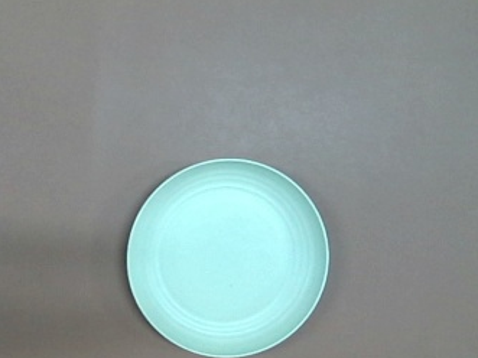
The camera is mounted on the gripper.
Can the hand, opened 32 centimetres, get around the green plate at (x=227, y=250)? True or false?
true

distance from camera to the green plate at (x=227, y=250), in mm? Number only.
635

